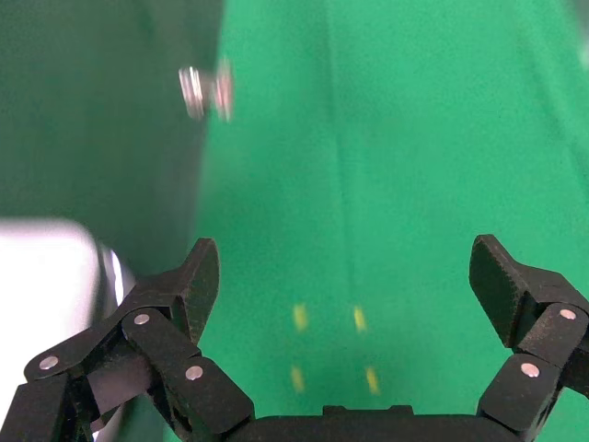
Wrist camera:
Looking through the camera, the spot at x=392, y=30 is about twenty-four inches away.
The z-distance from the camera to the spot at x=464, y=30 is twenty-four inches.
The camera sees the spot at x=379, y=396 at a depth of sixteen inches.
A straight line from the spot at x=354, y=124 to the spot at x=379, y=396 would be thirteen inches long.
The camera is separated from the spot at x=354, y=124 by twenty-one inches.
